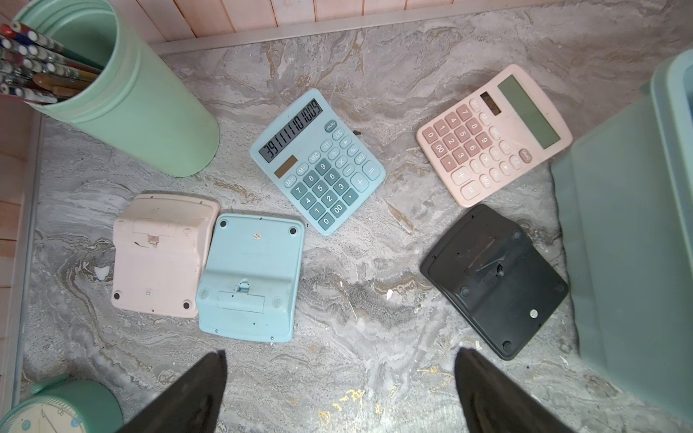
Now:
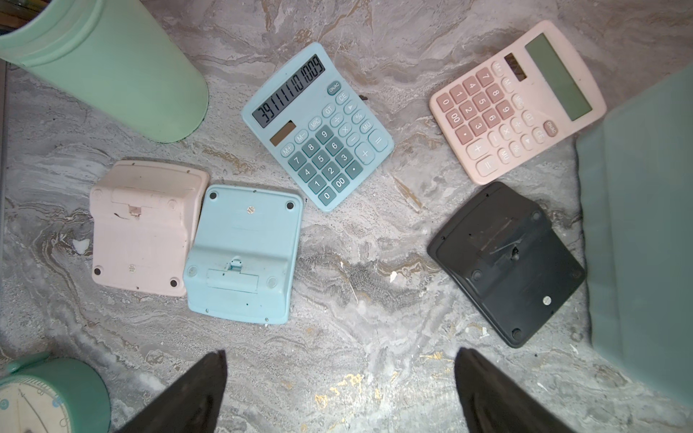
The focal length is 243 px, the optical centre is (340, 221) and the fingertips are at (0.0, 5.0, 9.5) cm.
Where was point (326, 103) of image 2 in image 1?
[324, 139]
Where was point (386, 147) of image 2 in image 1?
[378, 176]
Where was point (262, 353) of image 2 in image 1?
[267, 370]
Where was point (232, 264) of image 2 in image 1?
[241, 286]
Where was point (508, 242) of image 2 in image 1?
[493, 259]
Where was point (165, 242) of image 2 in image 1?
[179, 267]
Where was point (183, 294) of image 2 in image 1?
[195, 315]
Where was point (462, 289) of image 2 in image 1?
[454, 305]
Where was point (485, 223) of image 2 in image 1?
[471, 242]
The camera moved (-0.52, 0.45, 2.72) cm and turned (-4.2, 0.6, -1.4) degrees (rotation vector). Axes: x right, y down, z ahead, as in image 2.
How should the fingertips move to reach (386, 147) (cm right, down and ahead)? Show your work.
Match in image 1: (378, 176)
Lens distortion: small, but non-square pixels can throw off triangulation
Depth ≈ 28.5 cm
Right of the camera ≈ 5.4 cm
Down from the camera ≈ -8.1 cm
From the fingertips = (right, down, depth) - fingertips = (5.4, -8.1, 28.5) - (0.0, 5.0, 9.5) = (5.4, -13.1, 19.0) cm
Between the fingers? no
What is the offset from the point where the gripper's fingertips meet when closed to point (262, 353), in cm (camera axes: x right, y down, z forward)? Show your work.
Match in image 1: (267, 370)
Lens distortion: small
With the camera's turn undone = (267, 370) rotated by (4.2, -0.6, 1.4) degrees = (264, 345)
Shift in y = 345 - 353 = -8 px, too small to triangulate
Depth ≈ 28.2 cm
Right of the camera ≈ -9.1 cm
Down from the camera ≈ 14.3 cm
From the fingertips = (right, down, depth) - fingertips = (-9.1, 14.3, 28.2) - (0.0, 5.0, 9.5) = (-9.1, 9.3, 18.7) cm
Between the fingers? no
